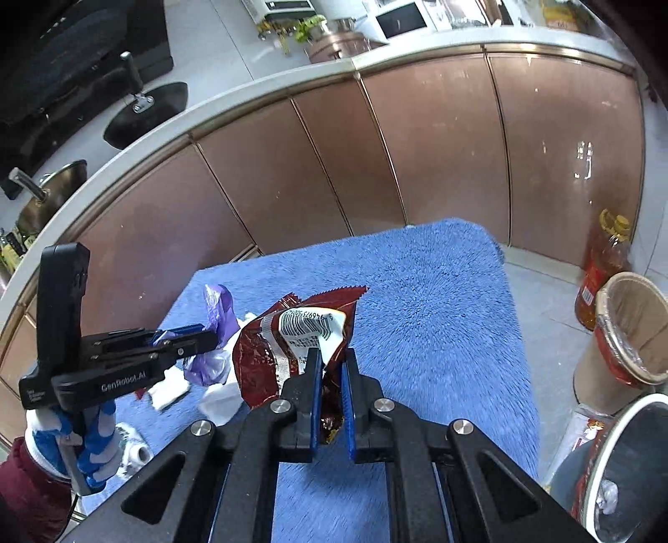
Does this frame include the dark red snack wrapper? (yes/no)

yes

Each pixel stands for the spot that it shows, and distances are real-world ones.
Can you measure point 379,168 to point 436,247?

0.679 metres

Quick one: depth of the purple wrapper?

0.200 metres

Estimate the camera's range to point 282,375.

0.133 metres

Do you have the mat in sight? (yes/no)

yes

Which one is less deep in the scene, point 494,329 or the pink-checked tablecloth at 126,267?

not in the image

